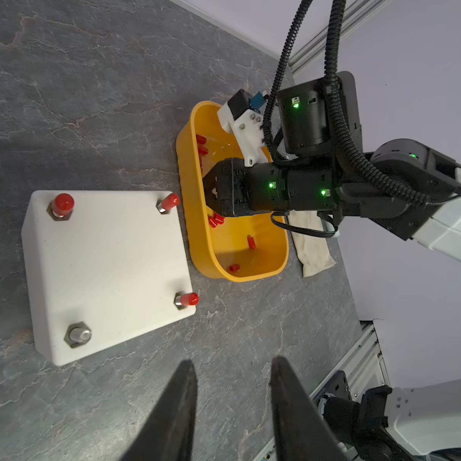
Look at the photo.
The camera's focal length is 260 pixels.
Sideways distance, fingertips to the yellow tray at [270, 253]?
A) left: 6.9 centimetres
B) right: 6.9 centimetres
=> B) right: 6.9 centimetres
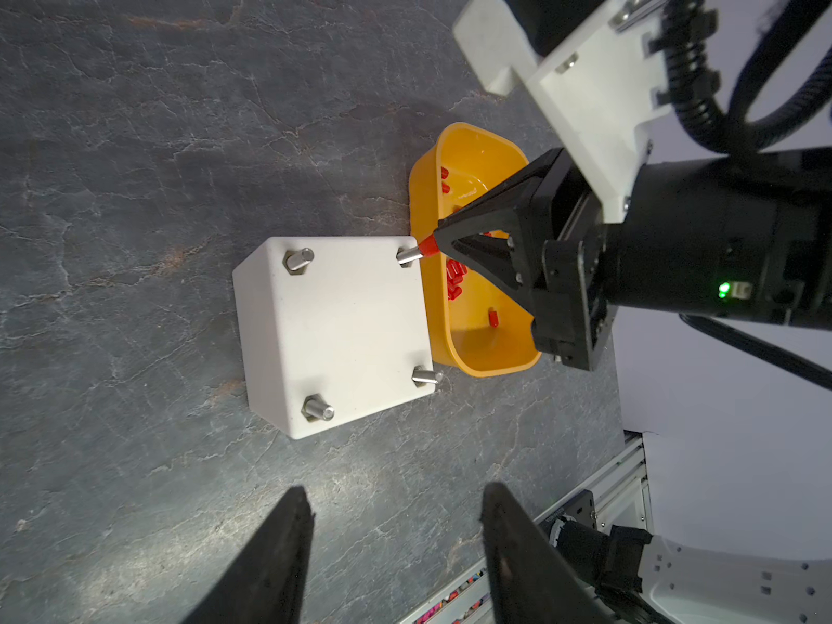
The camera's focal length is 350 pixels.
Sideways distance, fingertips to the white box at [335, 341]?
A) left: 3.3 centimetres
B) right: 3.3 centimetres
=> A) left: 3.3 centimetres
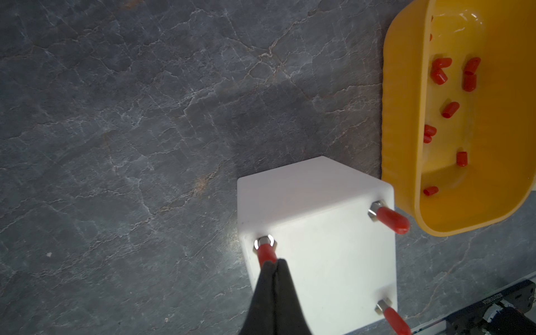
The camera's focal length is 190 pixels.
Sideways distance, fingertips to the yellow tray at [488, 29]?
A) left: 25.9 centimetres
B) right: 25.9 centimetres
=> B) right: 25.9 centimetres
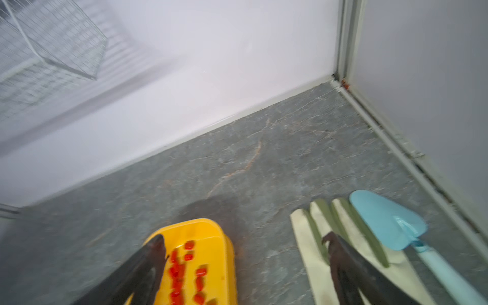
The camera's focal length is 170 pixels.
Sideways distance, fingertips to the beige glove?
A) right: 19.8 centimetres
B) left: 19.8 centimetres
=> A) right: 19.8 centimetres
